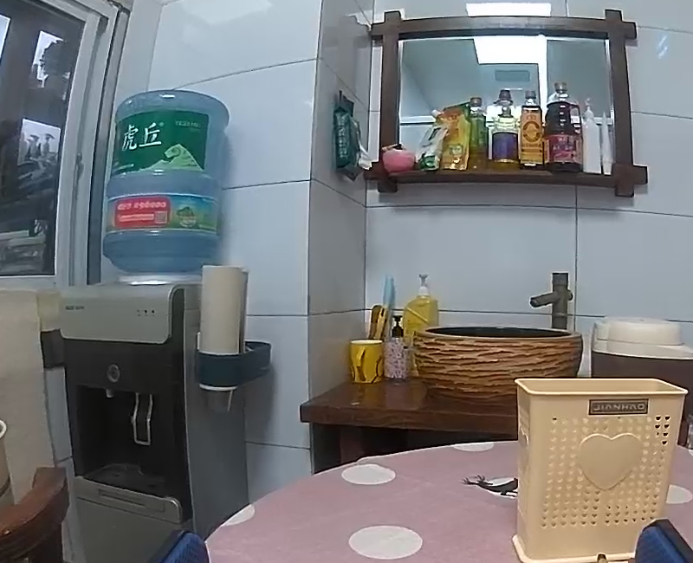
- depth to the point at 450,66: 57.9 inches
- the point at 114,397 or the point at 301,117 nearer camera: the point at 114,397
- the point at 599,107 depth: 52.3 inches
- the point at 104,110 depth value: 46.4 inches
- lens-to-point at 299,335 distance: 45.4 inches
- depth to the point at 206,112: 41.7 inches
